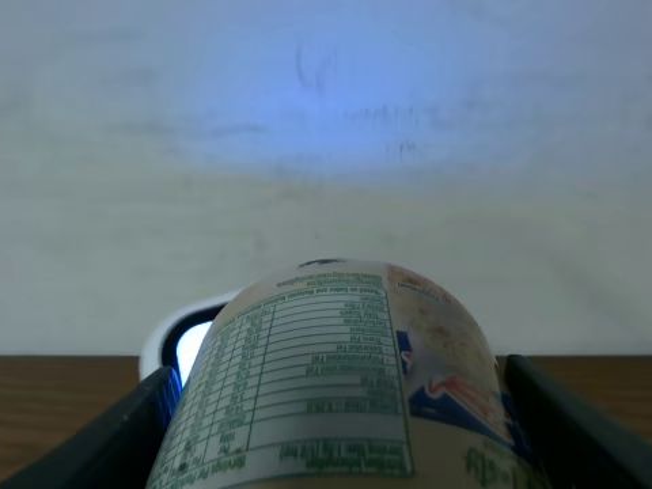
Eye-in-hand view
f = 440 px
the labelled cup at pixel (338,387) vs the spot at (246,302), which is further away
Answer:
the spot at (246,302)
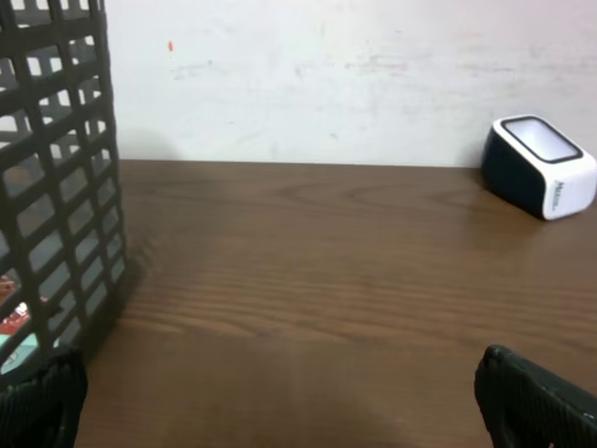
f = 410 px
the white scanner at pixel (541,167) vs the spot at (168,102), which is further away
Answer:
the spot at (168,102)
